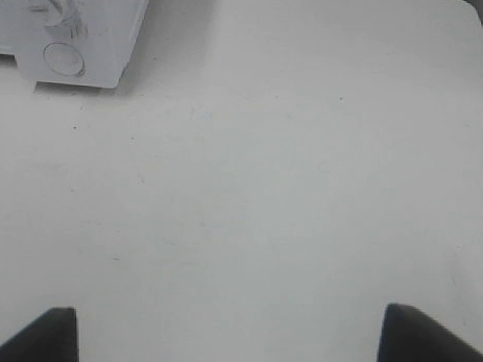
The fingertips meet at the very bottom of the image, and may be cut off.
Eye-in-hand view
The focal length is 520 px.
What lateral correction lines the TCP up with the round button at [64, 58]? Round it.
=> 6 inches to the left.
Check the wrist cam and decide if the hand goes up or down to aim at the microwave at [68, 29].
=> Up.
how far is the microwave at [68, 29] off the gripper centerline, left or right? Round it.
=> 5 inches to the left.
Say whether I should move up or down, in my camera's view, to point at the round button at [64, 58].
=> Up.
